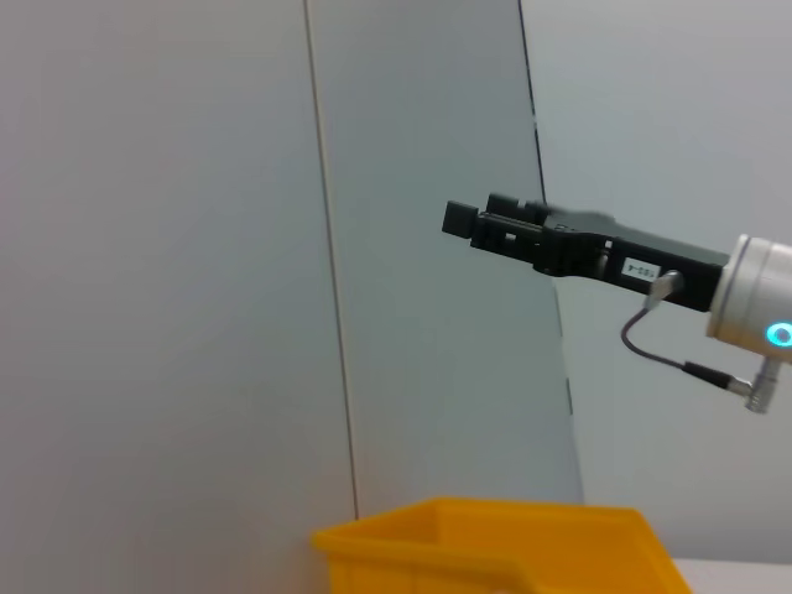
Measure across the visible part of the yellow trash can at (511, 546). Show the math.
True size ≈ 23.3 cm
Edges: (316, 546), (661, 546)
Apparent size = 661 - 316 = 345 px
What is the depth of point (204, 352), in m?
0.511
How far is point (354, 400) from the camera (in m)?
0.617
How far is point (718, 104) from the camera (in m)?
0.855
